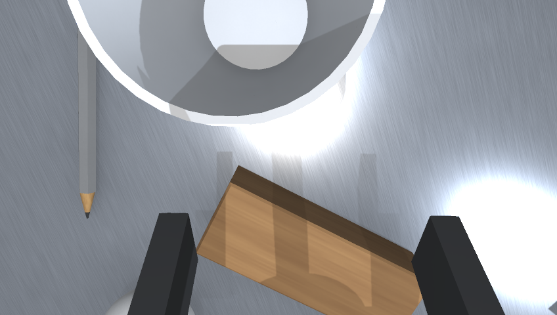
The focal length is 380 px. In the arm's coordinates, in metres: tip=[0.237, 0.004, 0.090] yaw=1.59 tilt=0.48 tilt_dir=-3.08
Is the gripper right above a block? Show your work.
Block: pixel (307, 251)
Spot straight below the gripper: (296, 154)
Error right in the picture ≈ 0.006 m
Error up in the picture ≈ -0.044 m
Picture right, in the arm's axes = (cos(yaw), sin(yaw)) = (cos(1.59), sin(1.59)) = (-0.019, 1.000)
Picture up, in the arm's axes = (-sin(yaw), cos(yaw)) = (-1.000, -0.019)
Move = error right · picture right + error up · picture up = 0.006 · (-0.019, 1.000) + (-0.044) · (-1.000, -0.019) = (0.044, 0.007) m
Target = tip + move = (0.237, 0.004) + (0.044, 0.007) = (0.281, 0.011) m
Length of the move = √(0.044² + 0.007²) = 0.045 m
Lined up (within 0.02 m)? 0.045 ≥ 0.02, so no
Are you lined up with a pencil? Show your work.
Pencil: pixel (87, 122)
Spot straight below the gripper: (296, 154)
Error right in the picture ≈ -0.120 m
Error up in the picture ≈ 0.018 m
Picture right, in the arm's axes = (cos(yaw), sin(yaw)) = (cos(1.59), sin(1.59)) = (-0.019, 1.000)
Picture up, in the arm's axes = (-sin(yaw), cos(yaw)) = (-1.000, -0.019)
Move = error right · picture right + error up · picture up = -0.120 · (-0.019, 1.000) + 0.018 · (-1.000, -0.019) = (-0.016, -0.120) m
Target = tip + move = (0.237, 0.004) + (-0.016, -0.120) = (0.221, -0.116) m
Length of the move = √((-0.016)² + (-0.120)²) = 0.121 m
Lined up (within 0.02 m)? 0.121 ≥ 0.02, so no
